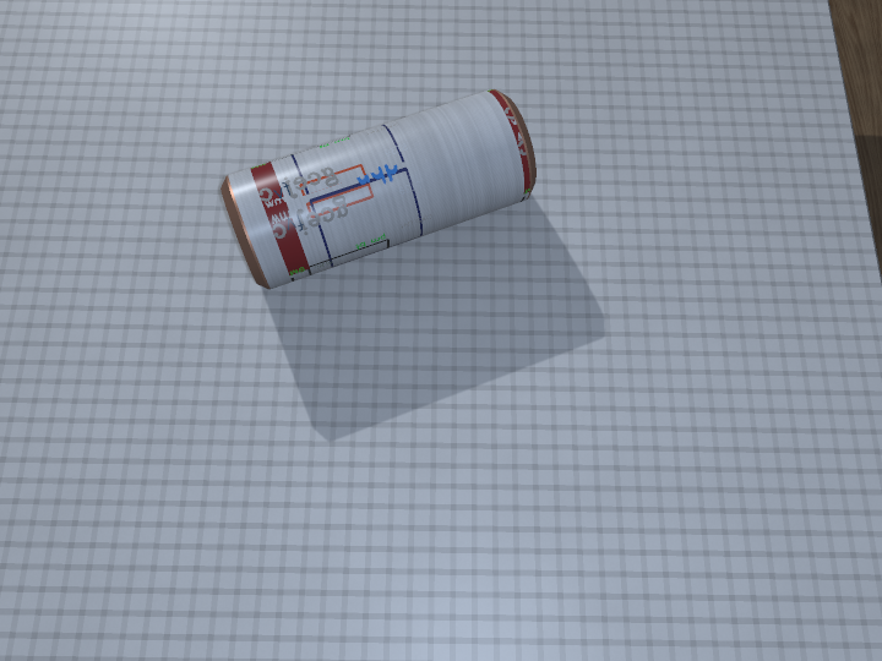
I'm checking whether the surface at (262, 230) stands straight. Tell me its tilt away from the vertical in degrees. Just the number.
59
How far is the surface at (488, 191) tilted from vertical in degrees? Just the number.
23
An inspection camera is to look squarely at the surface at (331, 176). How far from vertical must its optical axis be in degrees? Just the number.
4
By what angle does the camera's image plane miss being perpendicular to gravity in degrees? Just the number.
20
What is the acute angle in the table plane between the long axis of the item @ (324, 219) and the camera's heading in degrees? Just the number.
66
